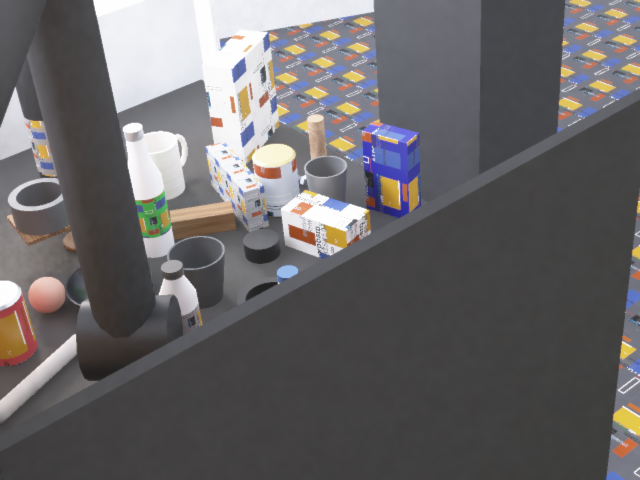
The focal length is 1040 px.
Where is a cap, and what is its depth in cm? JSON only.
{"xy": [261, 246], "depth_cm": 169.1}
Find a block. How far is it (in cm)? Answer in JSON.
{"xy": [202, 220], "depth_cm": 176.6}
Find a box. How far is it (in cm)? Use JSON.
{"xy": [323, 224], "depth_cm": 165.4}
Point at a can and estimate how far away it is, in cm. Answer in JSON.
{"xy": [277, 176], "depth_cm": 175.8}
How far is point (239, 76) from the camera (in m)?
1.883
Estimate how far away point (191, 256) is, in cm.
163.7
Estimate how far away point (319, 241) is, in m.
1.681
